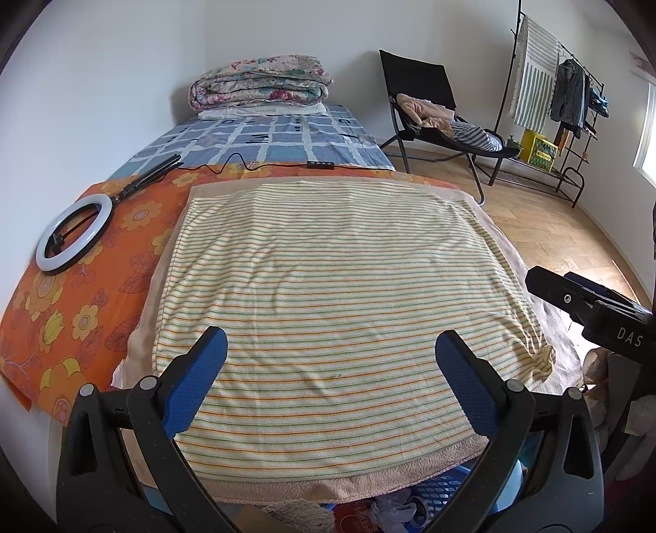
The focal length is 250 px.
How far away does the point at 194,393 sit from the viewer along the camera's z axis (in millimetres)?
75

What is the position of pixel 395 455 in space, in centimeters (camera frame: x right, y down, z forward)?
(6.2, 18.6, 17.9)

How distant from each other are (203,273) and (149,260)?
0.122 meters

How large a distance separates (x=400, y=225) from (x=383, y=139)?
1603 millimetres

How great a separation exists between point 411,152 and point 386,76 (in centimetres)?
63.8

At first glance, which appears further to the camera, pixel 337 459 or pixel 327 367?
pixel 327 367

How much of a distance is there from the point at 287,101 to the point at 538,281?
52.84 inches

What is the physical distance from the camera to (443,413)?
0.211 meters

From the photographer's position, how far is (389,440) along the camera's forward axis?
7.53 inches

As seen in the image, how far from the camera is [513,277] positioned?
37.8cm

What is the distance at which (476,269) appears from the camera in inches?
14.82

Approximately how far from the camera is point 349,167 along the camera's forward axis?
0.623 m

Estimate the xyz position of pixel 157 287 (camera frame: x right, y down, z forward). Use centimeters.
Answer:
(-23.4, 3.9, 28.6)

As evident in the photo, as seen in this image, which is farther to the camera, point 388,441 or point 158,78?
point 158,78

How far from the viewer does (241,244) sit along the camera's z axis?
1.165 ft

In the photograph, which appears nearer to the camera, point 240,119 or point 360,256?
point 360,256

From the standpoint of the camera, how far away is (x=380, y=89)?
4.952ft

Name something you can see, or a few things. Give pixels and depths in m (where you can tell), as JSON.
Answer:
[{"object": "ring light", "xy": [74, 234]}, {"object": "red wrapper", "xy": [355, 518]}, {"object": "folded quilt", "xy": [260, 82], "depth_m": 1.014}, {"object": "yellow striped towel", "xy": [328, 287], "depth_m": 0.319}, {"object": "blue plastic basket", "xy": [441, 490]}, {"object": "orange floral sheet", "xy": [62, 312]}]
